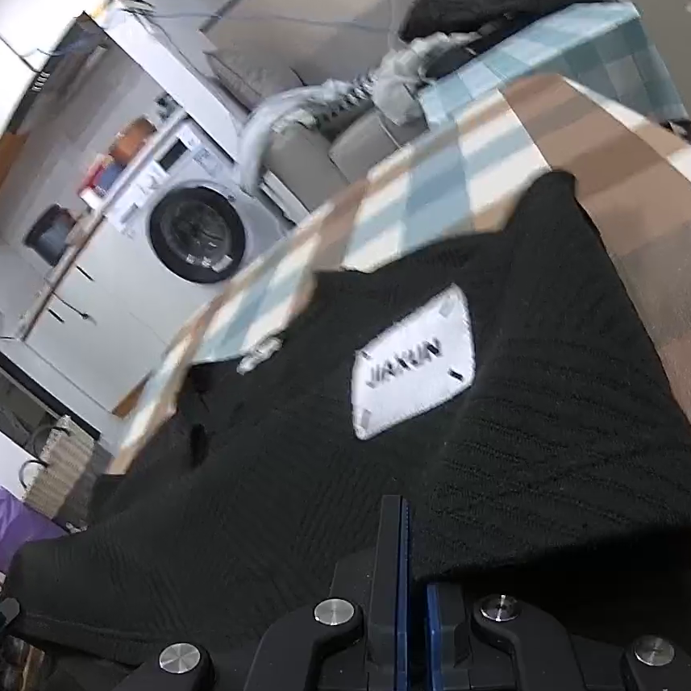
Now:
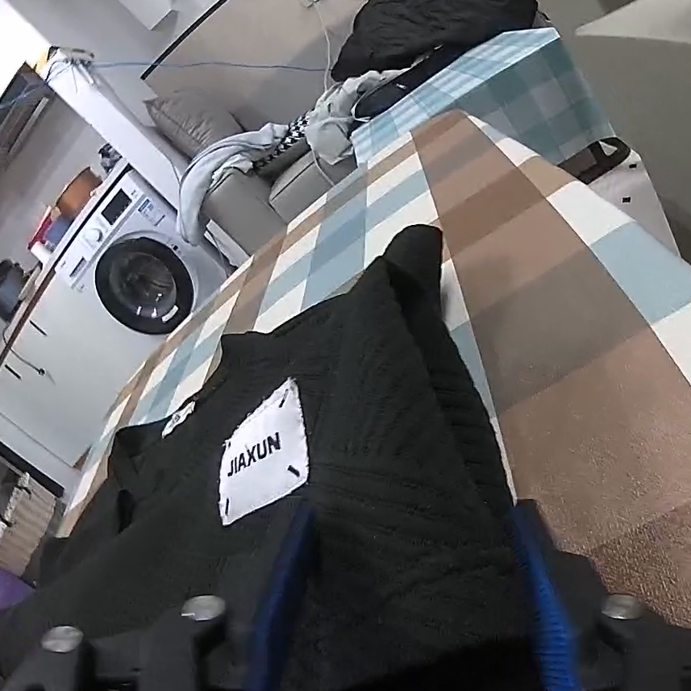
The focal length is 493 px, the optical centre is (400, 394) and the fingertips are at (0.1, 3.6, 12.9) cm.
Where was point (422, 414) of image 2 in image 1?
[619, 305]
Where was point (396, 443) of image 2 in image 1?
[598, 323]
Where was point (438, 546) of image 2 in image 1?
[637, 423]
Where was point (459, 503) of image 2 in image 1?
[659, 390]
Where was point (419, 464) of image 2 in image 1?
[621, 347]
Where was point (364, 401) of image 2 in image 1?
[560, 283]
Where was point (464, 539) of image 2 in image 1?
[662, 422]
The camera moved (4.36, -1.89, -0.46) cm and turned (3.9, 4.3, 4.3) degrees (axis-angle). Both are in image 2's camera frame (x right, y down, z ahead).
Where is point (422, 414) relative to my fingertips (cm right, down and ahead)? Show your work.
Match in image 1: (619, 305)
Lens distortion: too large to triangulate
Depth by eye ≈ 14.0 cm
Right of the camera = (x - centre x) * depth / focal length = (422 - 400) * 14.0 / 493 = 0.6 cm
Down from the camera = (y - centre y) * depth / focal length = (414 - 394) * 14.0 / 493 = 0.6 cm
From the fingertips = (right, down, depth) - fingertips = (0.6, 0.6, 14.0) - (0.1, 3.6, 12.9) = (0.5, -3.0, 1.1) cm
Would the fingertips close on that exact spot? no
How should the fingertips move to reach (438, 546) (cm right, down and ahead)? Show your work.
Match in image 1: (637, 423)
Lens distortion: too large to triangulate
Depth by eye ≈ 11.0 cm
Right of the camera = (x - centre x) * depth / focal length = (438 - 400) * 11.0 / 493 = 0.8 cm
Down from the camera = (y - centre y) * depth / focal length = (546 - 394) * 11.0 / 493 = 3.4 cm
From the fingertips = (right, down, depth) - fingertips = (0.8, 3.4, 11.0) - (0.1, 3.6, 12.9) = (0.7, -0.2, -1.9) cm
Would the fingertips close on that exact spot? yes
